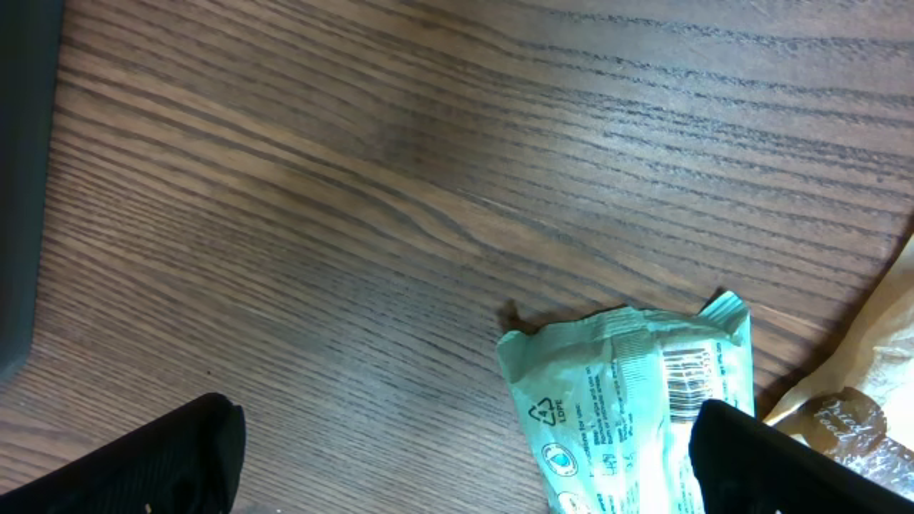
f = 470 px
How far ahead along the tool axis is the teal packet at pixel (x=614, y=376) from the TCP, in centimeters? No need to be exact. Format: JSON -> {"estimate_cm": 4}
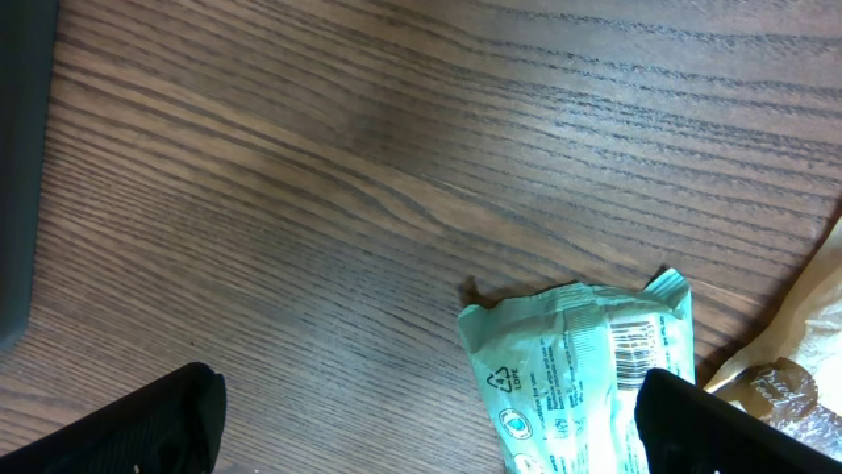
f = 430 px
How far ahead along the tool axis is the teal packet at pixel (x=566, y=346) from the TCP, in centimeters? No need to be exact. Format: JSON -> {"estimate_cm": 4}
